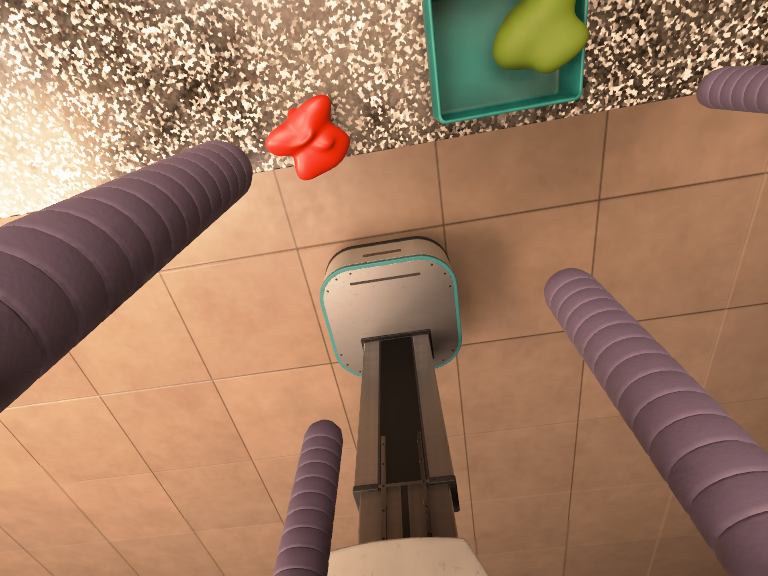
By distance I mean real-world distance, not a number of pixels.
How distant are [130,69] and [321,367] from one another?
153.2 cm

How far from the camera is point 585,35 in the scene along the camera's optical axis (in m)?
0.39

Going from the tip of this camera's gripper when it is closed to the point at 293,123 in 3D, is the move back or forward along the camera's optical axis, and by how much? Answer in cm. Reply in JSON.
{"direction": "forward", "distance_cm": 31.0}

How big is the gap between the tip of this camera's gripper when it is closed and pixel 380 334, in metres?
1.32

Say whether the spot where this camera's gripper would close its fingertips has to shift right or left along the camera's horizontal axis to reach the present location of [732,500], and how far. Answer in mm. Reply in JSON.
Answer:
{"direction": "right", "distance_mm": 59}

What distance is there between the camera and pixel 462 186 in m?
1.45

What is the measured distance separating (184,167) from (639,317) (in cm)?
203.6

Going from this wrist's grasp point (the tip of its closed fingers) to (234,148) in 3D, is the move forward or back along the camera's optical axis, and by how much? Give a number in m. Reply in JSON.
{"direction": "back", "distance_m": 0.037}

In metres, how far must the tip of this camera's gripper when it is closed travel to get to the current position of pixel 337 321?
1.29

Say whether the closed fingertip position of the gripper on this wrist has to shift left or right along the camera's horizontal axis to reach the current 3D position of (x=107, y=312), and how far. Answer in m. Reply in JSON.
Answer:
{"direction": "left", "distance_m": 0.037}

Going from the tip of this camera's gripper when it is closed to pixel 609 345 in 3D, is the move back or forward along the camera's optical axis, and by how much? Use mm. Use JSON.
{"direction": "back", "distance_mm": 45}

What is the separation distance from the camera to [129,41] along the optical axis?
450 millimetres

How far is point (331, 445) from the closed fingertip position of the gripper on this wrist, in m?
0.06

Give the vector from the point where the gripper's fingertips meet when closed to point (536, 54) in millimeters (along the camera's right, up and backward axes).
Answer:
(165, 255, -265)

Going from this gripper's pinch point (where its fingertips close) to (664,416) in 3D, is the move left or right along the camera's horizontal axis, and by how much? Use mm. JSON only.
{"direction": "right", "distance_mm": 59}

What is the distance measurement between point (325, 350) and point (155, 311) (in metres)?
0.77

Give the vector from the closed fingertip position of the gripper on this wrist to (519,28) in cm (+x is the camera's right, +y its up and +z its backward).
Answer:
(14.3, 27.5, -25.4)

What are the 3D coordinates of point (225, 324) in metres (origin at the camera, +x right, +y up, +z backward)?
(-0.718, -0.165, -1.732)

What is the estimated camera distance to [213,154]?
0.09 meters

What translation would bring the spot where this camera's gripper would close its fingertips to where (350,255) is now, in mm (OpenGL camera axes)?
(-120, 127, -1271)
